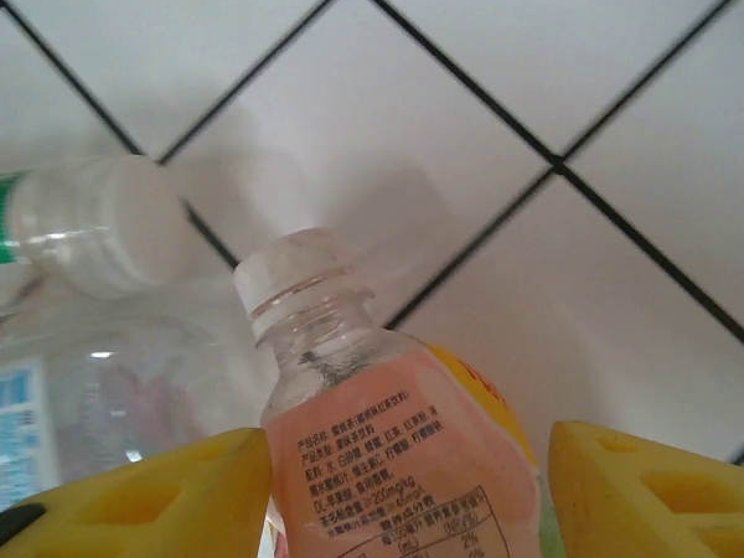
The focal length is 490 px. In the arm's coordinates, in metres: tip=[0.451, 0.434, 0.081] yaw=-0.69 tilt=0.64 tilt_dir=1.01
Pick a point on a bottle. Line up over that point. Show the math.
Bottle: pixel (97, 230)
Where the gripper would land: (407, 448)
Offset right in the picture ≈ -0.080 m
Offset up in the picture ≈ 0.050 m
Picture right, in the arm's axes = (cos(yaw), sin(yaw)) = (cos(-0.69), sin(-0.69)) = (0.771, -0.637)
Picture up, in the arm's axes = (-sin(yaw), cos(yaw)) = (0.637, 0.771)
Move = offset right × picture right + offset up × picture up = -0.080 × (0.771, -0.637) + 0.050 × (0.637, 0.771) = (-0.030, 0.090) m
New position = tip + move = (0.451, 0.434) + (-0.030, 0.090) = (0.421, 0.524) m
Distance to move = √((-0.030)² + 0.090²) = 0.095 m
Lined up before the move (within 0.02 m)? 0.095 ≥ 0.02, so no
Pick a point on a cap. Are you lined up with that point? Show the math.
Cap: pixel (301, 269)
Where the gripper would land: (407, 448)
Offset right in the picture ≈ -0.025 m
Offset up in the picture ≈ 0.039 m
Picture right, in the arm's axes = (cos(yaw), sin(yaw)) = (cos(-0.69), sin(-0.69)) = (0.771, -0.637)
Picture up, in the arm's axes = (-sin(yaw), cos(yaw)) = (0.637, 0.771)
Move = offset right × picture right + offset up × picture up = -0.025 × (0.771, -0.637) + 0.039 × (0.637, 0.771) = (0.006, 0.046) m
New position = tip + move = (0.451, 0.434) + (0.006, 0.046) = (0.457, 0.480) m
Distance to move = √(0.006² + 0.046²) = 0.046 m
Lined up (within 0.02 m)? 0.046 ≥ 0.02, so no
